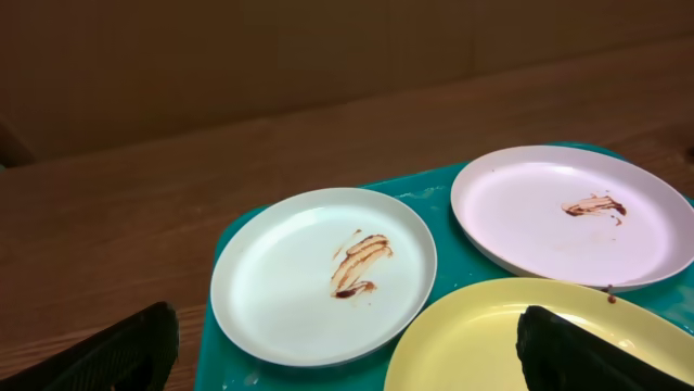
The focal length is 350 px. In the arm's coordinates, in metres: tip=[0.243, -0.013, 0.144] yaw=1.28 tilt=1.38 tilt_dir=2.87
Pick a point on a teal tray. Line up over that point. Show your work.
Teal tray: pixel (232, 370)
Where the gripper would land: below the picture
Offset right in the picture ≈ -0.098 m
Offset up in the picture ≈ 0.066 m
Picture right, in the arm's axes = (cos(yaw), sin(yaw)) = (cos(1.28), sin(1.28)) = (0.287, 0.958)
Picture up, in the arm's axes = (-sin(yaw), cos(yaw)) = (-0.958, 0.287)
Move = offset right × picture right + offset up × picture up = -0.098 × (0.287, 0.958) + 0.066 × (-0.958, 0.287) = (-0.091, -0.075) m
New position = tip + move = (0.243, -0.013) + (-0.091, -0.075) = (0.152, -0.088) m
Distance to move = √((-0.091)² + (-0.075)²) = 0.118 m
Lined up before the move (within 0.02 m)? 0.118 ≥ 0.02, so no
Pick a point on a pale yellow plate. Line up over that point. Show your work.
Pale yellow plate: pixel (453, 354)
Where the gripper would land: below the picture
Offset right in the picture ≈ 0.052 m
Offset up in the picture ≈ 0.063 m
Picture right, in the arm's axes = (cos(yaw), sin(yaw)) = (cos(1.28), sin(1.28)) = (0.287, 0.958)
Picture up, in the arm's axes = (-sin(yaw), cos(yaw)) = (-0.958, 0.287)
Move = offset right × picture right + offset up × picture up = 0.052 × (0.287, 0.958) + 0.063 × (-0.958, 0.287) = (-0.045, 0.068) m
New position = tip + move = (0.243, -0.013) + (-0.045, 0.068) = (0.198, 0.055) m
Distance to move = √((-0.045)² + 0.068²) = 0.082 m
Lined up before the move (within 0.02 m)? 0.082 ≥ 0.02, so no
